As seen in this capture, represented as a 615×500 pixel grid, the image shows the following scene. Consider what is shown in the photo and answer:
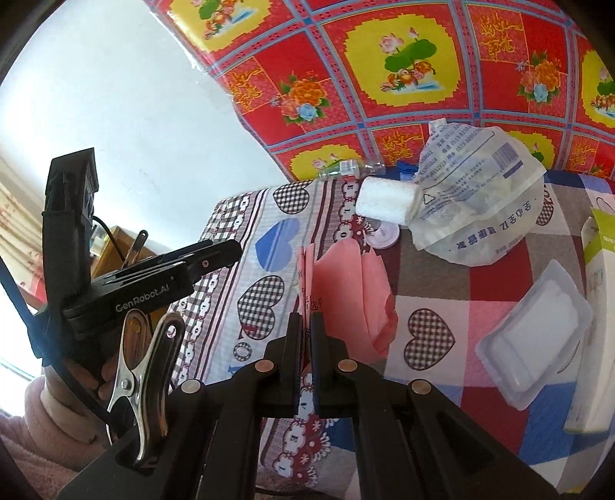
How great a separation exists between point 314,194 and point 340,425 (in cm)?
29.8

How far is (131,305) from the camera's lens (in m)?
0.098

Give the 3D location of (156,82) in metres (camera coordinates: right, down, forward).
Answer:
(-0.229, -0.266, 0.227)

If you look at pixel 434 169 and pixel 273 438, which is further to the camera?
pixel 434 169

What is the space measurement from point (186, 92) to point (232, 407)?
0.376 metres

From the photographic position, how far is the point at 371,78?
19.3cm

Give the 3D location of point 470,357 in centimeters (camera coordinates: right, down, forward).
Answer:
(14.1, 8.6, 15.6)

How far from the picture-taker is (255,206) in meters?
0.393

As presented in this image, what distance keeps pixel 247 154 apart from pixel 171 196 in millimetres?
303

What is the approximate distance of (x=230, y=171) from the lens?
396 millimetres

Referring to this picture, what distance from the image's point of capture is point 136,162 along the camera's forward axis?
41.4 cm

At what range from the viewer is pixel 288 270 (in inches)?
11.68

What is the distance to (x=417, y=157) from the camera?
273mm

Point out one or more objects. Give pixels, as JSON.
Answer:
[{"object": "clear tray", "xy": [534, 335]}]

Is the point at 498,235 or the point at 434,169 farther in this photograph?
the point at 434,169

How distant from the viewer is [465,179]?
0.201 metres

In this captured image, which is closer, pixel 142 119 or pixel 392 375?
pixel 392 375

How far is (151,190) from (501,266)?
0.718m
